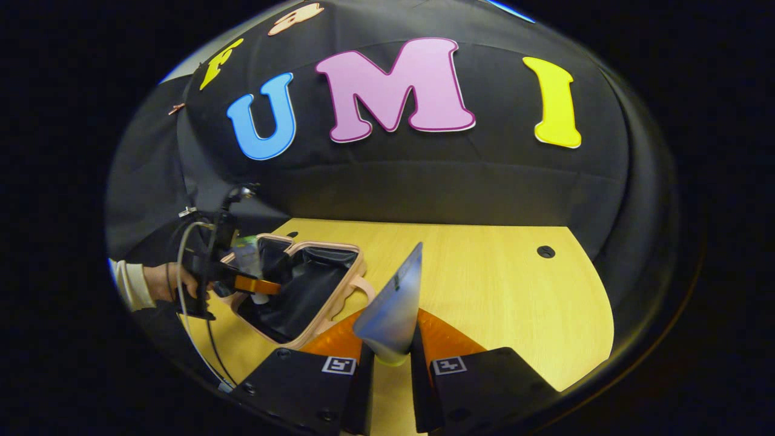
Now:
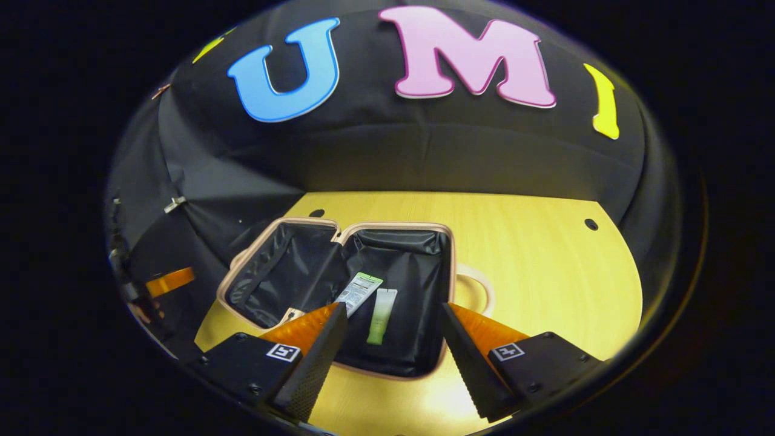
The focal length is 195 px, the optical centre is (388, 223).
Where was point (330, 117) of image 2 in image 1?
[293, 159]
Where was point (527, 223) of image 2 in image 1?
[462, 249]
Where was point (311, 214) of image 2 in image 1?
[288, 234]
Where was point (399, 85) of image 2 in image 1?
[332, 132]
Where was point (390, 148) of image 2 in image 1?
[338, 183]
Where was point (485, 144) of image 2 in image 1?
[411, 176]
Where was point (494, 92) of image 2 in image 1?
[407, 125]
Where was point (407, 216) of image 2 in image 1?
[352, 240]
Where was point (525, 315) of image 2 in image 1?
hidden
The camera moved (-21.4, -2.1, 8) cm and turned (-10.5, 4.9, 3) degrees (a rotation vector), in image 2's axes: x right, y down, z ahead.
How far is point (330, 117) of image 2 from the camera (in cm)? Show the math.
Match in image 1: (293, 159)
Lens distortion: too large to triangulate
Depth by eye ≈ 37.8 cm
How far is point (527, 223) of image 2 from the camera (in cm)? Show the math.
Match in image 1: (462, 249)
Lens distortion: too large to triangulate
Depth by eye ≈ 42.0 cm
